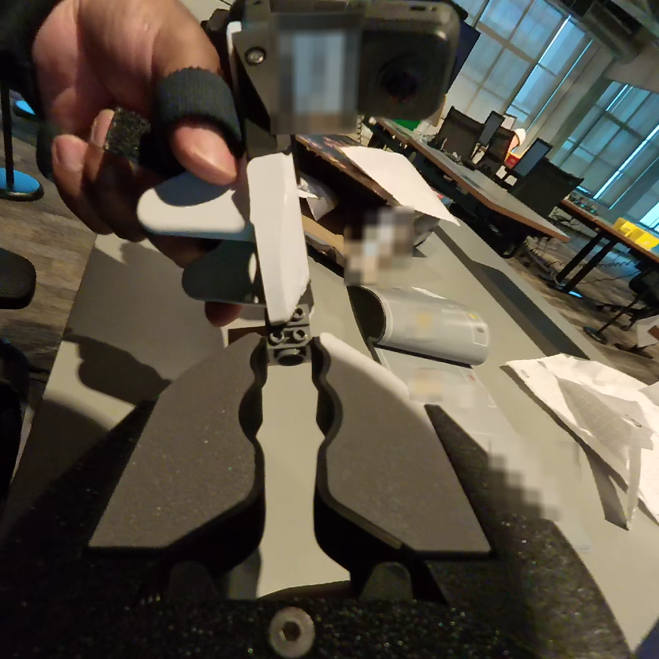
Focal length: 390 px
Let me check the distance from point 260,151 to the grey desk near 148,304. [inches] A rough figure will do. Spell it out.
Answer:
seven inches
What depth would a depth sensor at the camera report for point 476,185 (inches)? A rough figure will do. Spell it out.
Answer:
one hundred seven inches
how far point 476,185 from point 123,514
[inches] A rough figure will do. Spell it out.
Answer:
one hundred seventeen inches
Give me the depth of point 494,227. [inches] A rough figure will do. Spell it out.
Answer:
one hundred sixteen inches
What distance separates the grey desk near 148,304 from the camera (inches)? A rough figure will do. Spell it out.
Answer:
eleven inches
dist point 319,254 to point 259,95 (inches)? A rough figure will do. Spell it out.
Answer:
fourteen inches
